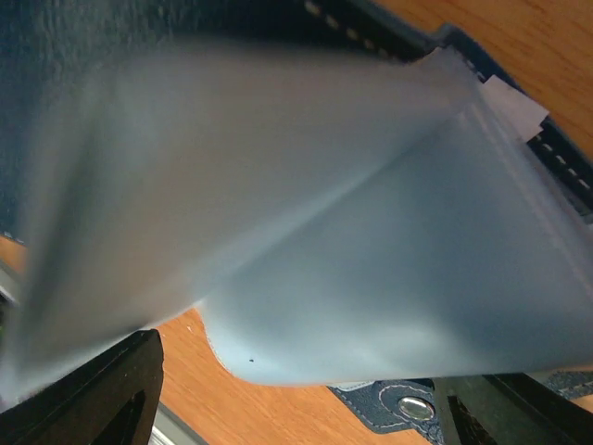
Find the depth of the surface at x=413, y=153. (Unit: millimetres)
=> 77
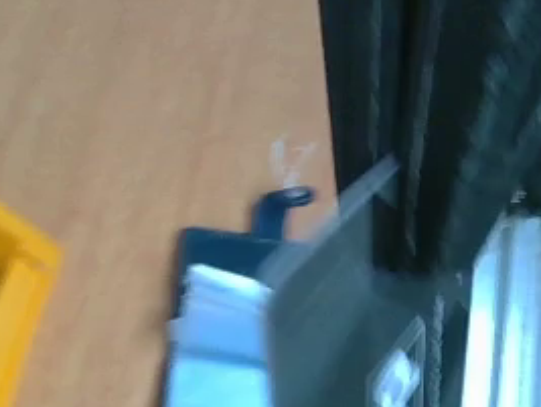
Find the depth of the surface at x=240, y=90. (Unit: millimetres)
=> 540
